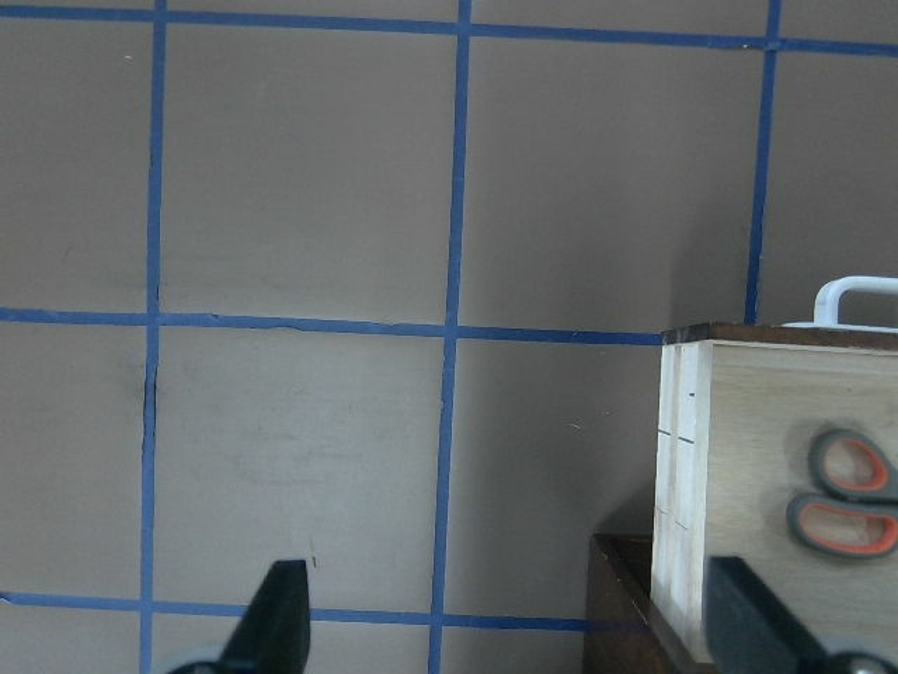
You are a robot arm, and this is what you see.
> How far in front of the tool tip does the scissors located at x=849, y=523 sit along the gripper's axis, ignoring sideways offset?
240 mm
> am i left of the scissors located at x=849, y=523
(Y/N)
Y
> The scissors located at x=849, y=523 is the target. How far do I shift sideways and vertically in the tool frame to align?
right: 238 mm, down: 84 mm
